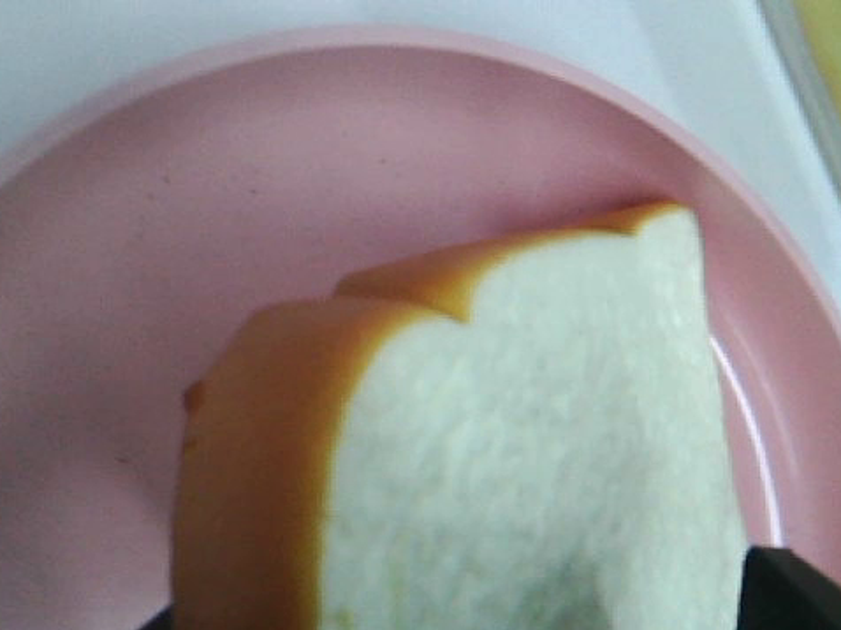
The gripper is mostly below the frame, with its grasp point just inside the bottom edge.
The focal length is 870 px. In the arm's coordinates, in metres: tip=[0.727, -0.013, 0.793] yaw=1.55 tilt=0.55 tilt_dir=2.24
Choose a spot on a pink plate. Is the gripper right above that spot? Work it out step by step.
Pink plate: at (213, 189)
Going straight down, the gripper lands at: (372, 534)
Gap right in the image: about -0.031 m
Gap up in the image: about 0.064 m
Image right, in the arm's axes = (cos(yaw), sin(yaw)) = (cos(1.55), sin(1.55)) = (0.021, 1.000)
Image up, in the arm's axes = (-sin(yaw), cos(yaw)) = (-1.000, 0.021)
Move = gap right * image right + gap up * image up = -0.031 * (0.021, 1.000) + 0.064 * (-1.000, 0.021) = (-0.065, -0.030) m
New position = tip + move = (0.727, -0.013) + (-0.065, -0.030) = (0.662, -0.043) m
Distance to move = sqrt((-0.065)^2 + (-0.030)^2) = 0.072 m
Lined up (within 0.02 m)? 0.072 >= 0.02, so no
